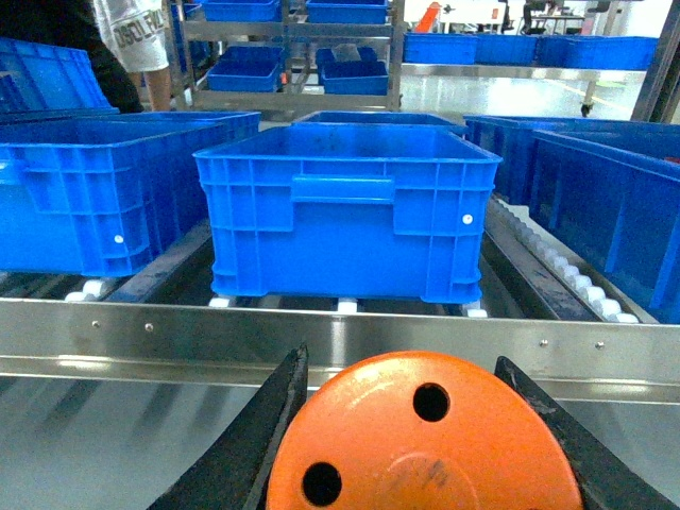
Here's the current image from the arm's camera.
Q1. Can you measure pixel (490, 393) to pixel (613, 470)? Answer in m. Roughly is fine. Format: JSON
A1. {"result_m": 0.02}

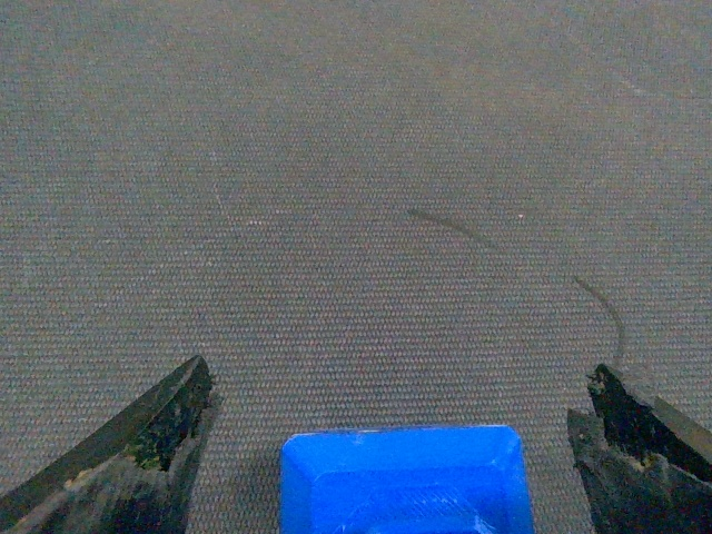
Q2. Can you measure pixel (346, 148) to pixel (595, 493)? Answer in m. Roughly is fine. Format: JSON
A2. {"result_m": 0.15}

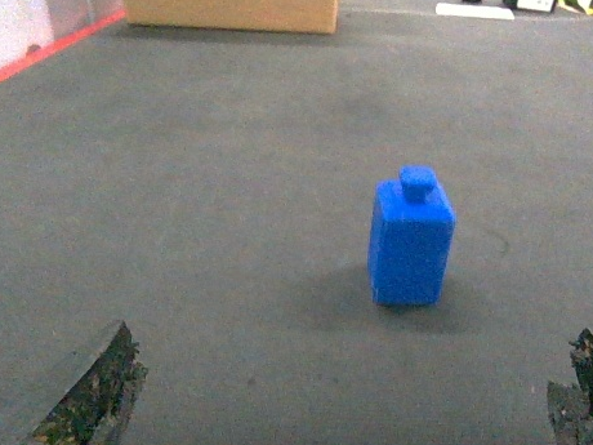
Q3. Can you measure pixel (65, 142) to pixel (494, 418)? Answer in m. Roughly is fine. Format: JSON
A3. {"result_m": 0.52}

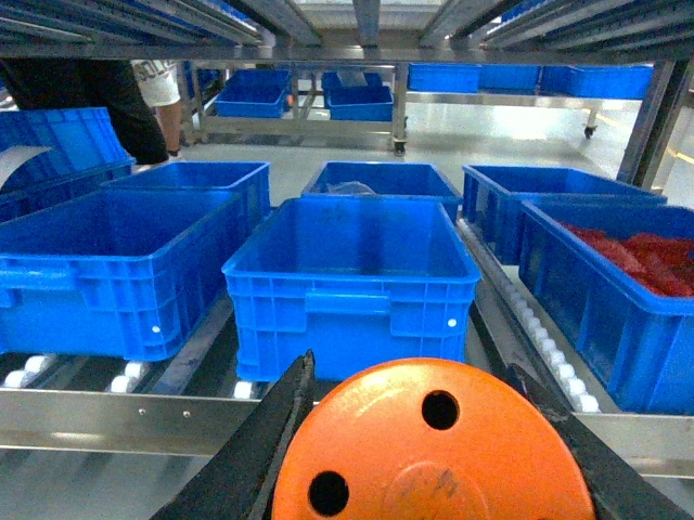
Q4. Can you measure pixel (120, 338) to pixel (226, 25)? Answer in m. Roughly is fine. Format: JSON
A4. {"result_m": 0.65}

